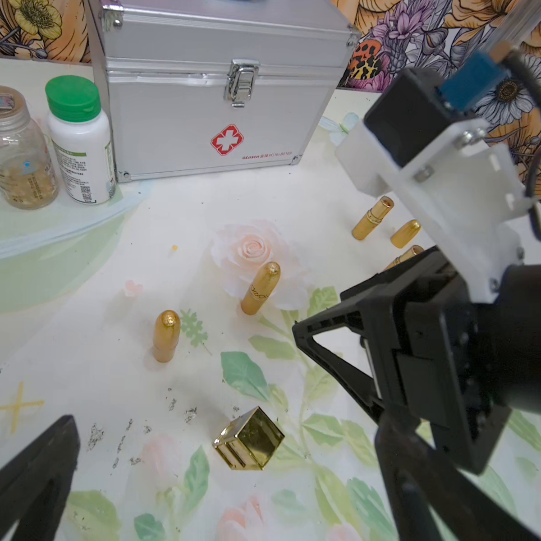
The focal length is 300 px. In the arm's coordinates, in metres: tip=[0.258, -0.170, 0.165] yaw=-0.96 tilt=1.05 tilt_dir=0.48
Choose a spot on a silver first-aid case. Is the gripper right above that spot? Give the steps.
Silver first-aid case: pixel (210, 94)
Where the gripper would land: (185, 453)
Gap right in the image: about -0.005 m, ignoring height (the point only appears right of the landing spot because of the viewpoint)
Gap up in the image: about 0.284 m
Image right, in the arm's axes = (cos(yaw), sin(yaw)) = (cos(-0.96), sin(-0.96)) = (0.574, -0.819)
Image up, in the arm's axes = (-sin(yaw), cos(yaw)) = (0.819, 0.574)
Move = gap right * image right + gap up * image up = -0.005 * (0.574, -0.819) + 0.284 * (0.819, 0.574) = (0.230, 0.167) m
Goal = tip + move = (0.258, -0.170) + (0.230, 0.167) = (0.488, -0.003) m
Distance to move = sqrt(0.230^2 + 0.167^2) = 0.284 m
Lined up (within 0.02 m)? 0.284 >= 0.02, so no
